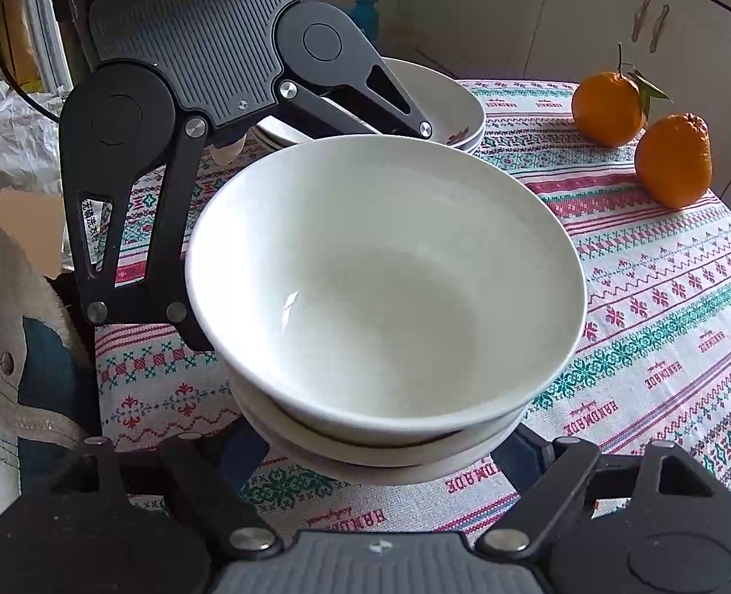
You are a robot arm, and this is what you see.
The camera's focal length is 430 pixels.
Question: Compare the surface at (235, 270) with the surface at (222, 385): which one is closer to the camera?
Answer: the surface at (235, 270)

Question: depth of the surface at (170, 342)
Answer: 8.4 inches

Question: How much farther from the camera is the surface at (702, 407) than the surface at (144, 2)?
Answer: 3.9 inches

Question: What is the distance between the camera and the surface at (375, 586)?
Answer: 1.8 inches

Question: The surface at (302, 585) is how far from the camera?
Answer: 1.8 inches

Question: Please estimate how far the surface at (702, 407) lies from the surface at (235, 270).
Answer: 11.0 inches

